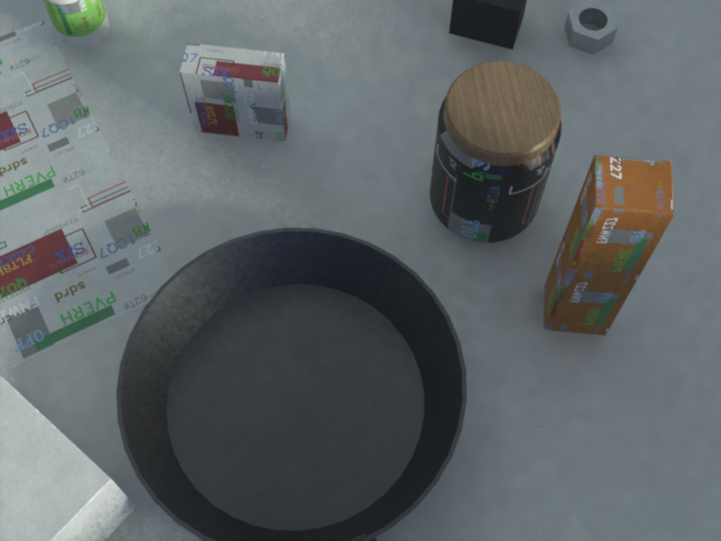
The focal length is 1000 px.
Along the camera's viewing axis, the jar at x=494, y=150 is 674 mm out.
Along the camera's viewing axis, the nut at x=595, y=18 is 872 mm out.
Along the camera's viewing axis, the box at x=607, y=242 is 621 mm out.
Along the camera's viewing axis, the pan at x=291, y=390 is 727 mm out.
